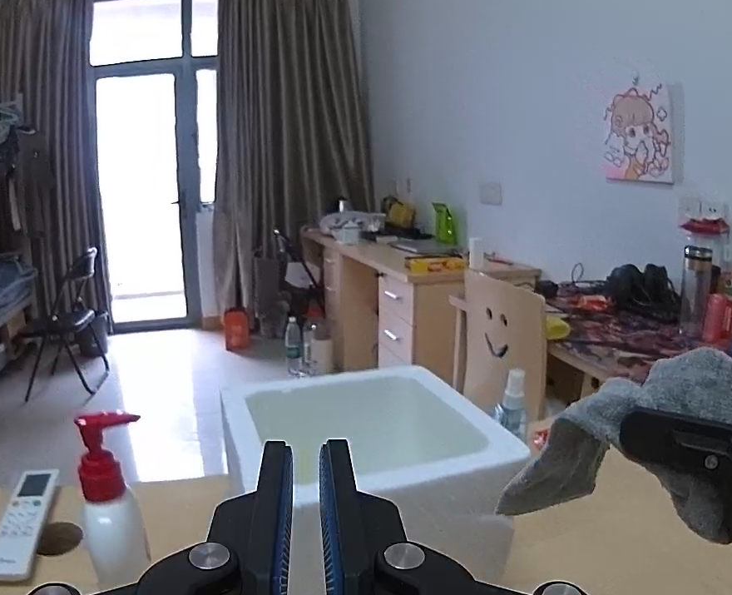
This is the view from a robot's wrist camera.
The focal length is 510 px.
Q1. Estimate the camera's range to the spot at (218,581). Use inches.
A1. 2.6 inches, roughly.

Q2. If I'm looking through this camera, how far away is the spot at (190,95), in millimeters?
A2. Roughly 3419 millimeters from the viewpoint.

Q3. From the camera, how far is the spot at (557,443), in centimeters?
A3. 18.8 centimeters or so.

